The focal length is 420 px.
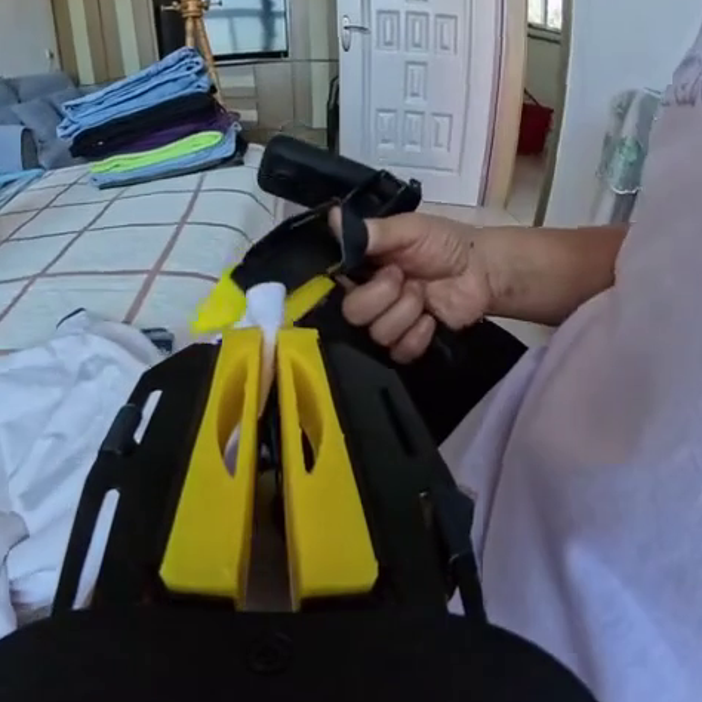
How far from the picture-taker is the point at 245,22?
140.09 inches

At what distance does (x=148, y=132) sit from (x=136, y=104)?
0.307 feet

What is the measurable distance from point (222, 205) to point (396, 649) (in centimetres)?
99.2

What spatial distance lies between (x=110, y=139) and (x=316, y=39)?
12.504 feet

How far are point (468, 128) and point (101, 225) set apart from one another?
8.952ft

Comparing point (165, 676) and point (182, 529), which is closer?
point (165, 676)

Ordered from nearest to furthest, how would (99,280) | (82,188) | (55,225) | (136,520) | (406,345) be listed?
(136,520) → (406,345) → (99,280) → (55,225) → (82,188)

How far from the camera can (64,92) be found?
294.2 cm

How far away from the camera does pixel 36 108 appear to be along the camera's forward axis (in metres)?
2.53

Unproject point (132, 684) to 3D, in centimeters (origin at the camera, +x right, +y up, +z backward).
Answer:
(-2.5, -4.5, -3.9)

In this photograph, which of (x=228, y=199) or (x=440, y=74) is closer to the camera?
(x=228, y=199)

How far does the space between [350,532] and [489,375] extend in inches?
19.61

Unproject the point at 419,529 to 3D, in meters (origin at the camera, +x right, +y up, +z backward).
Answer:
(0.014, -0.032, -0.074)

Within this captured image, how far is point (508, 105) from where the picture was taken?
2596 millimetres

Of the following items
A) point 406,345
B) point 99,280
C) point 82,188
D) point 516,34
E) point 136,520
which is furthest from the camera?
point 516,34

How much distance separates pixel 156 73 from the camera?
947 millimetres

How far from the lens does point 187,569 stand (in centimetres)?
6.0

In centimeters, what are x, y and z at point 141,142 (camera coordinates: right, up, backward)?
(-59.8, 62.8, -103.1)

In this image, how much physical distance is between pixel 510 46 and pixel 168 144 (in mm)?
2550

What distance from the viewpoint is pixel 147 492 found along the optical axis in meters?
0.07

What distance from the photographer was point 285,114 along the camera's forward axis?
164.51 inches

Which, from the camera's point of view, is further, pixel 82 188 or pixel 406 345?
pixel 82 188

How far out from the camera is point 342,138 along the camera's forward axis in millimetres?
2827
